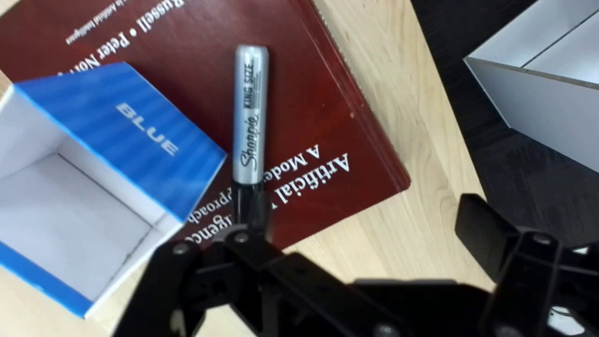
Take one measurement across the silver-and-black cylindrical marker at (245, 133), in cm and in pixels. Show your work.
Real span ≈ 2.0 cm
Opposite edges: (233, 133), (265, 135)
Span in pixels = √((265 - 233)² + (135 - 133)²) = 32 px
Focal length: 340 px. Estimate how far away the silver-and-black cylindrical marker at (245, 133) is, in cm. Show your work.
Distance = focal length · real span / span in pixels = 340 · 2.0 / 32 = 21.2 cm
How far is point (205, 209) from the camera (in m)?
0.266
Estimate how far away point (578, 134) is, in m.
0.763
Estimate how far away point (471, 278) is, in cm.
33.3
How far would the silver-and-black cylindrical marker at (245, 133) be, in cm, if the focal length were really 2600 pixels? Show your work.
Distance = focal length · real span / span in pixels = 2600 · 2.0 / 32 = 162.5 cm
